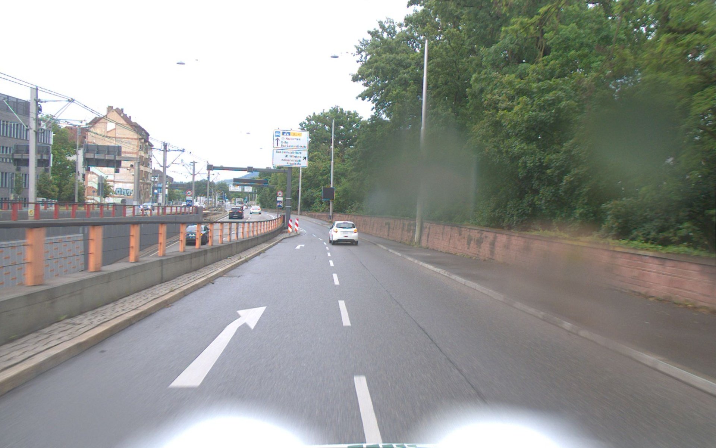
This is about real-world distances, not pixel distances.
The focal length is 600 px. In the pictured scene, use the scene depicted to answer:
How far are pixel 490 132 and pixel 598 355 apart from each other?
1861 centimetres

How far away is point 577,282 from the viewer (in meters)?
15.1

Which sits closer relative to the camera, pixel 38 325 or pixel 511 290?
pixel 38 325

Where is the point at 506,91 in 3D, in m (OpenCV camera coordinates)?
(5.80, -4.96, 24.38)

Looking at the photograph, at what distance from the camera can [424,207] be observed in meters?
35.9

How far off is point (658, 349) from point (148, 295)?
8.06 metres

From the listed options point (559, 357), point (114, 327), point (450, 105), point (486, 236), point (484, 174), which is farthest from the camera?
point (450, 105)

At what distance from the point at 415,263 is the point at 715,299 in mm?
13508

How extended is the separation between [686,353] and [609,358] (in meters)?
0.83

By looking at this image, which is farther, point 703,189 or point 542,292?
point 703,189

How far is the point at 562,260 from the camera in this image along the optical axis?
16.4m

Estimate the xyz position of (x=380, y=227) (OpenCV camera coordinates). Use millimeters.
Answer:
(1358, 587, 49310)

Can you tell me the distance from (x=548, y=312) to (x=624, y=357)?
272cm

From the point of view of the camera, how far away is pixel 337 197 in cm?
7882

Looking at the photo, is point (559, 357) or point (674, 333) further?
point (674, 333)

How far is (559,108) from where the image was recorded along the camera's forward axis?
19.5 m

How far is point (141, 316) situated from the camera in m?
8.98

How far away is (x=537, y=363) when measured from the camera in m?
6.64

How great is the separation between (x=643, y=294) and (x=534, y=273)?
18.4 feet

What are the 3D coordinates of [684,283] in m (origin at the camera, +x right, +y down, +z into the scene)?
(5.86, 1.11, 11.00)

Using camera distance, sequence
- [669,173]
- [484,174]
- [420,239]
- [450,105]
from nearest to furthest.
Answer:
[669,173]
[484,174]
[420,239]
[450,105]

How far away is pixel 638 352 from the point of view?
22.8ft

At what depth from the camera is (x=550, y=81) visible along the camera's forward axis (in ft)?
66.1
